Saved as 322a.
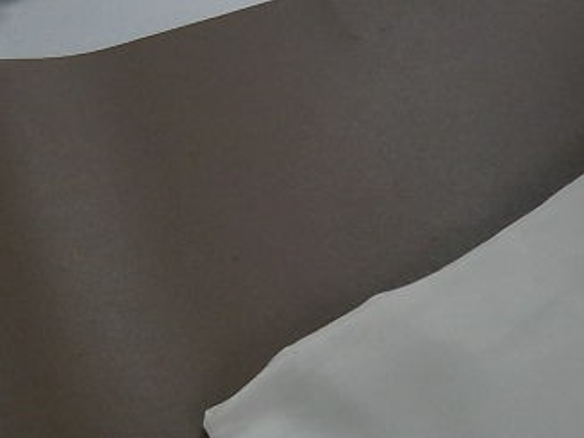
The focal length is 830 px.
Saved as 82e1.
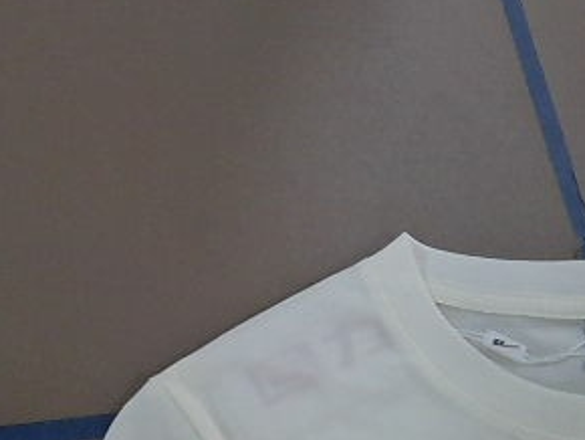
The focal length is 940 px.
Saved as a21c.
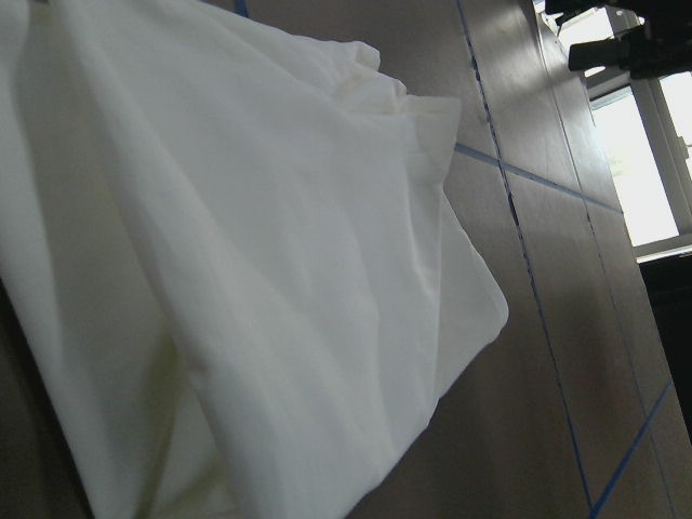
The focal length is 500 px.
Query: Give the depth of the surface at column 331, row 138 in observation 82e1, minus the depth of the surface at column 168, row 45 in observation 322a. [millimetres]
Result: 107 mm
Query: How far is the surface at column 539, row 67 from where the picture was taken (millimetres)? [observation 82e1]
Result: 495 mm
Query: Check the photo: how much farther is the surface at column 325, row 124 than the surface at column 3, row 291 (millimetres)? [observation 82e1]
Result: 61 mm
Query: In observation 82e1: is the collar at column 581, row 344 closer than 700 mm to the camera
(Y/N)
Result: Y
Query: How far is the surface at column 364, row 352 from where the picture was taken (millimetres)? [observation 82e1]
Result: 405 mm
